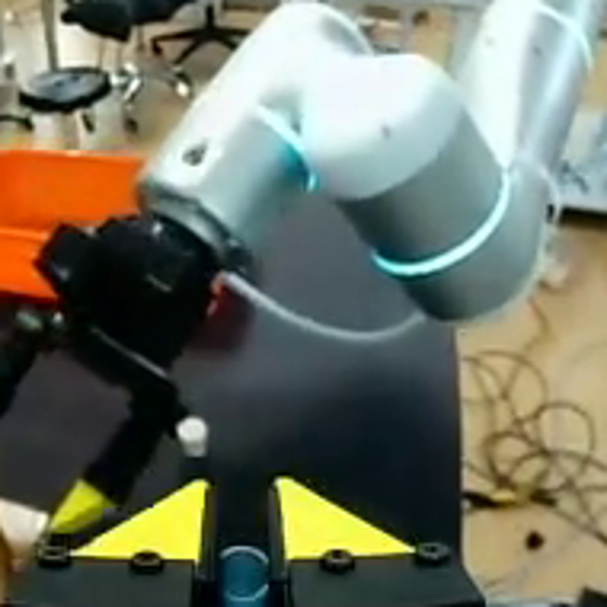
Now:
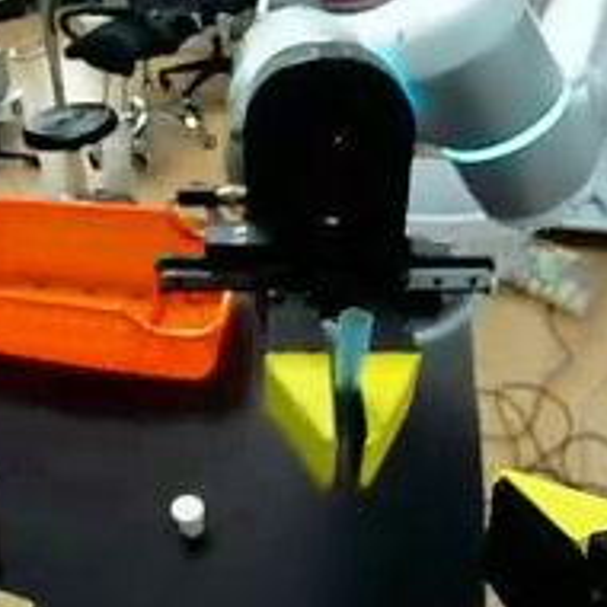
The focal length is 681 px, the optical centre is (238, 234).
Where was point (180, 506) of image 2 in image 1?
[185, 427]
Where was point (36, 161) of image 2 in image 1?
[30, 123]
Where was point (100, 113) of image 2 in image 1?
[94, 77]
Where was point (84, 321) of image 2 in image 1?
hidden
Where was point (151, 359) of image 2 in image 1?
hidden
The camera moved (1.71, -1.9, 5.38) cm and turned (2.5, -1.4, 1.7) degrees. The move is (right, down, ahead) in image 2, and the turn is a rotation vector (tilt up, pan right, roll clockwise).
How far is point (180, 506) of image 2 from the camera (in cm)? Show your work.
Same point in image 1: (185, 427)
Lens distortion: too large to triangulate
Estimated depth ≈ 44.7 cm
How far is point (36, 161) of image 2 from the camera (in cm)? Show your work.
Same point in image 1: (30, 123)
Lens distortion: too large to triangulate
Estimated depth ≈ 267.8 cm
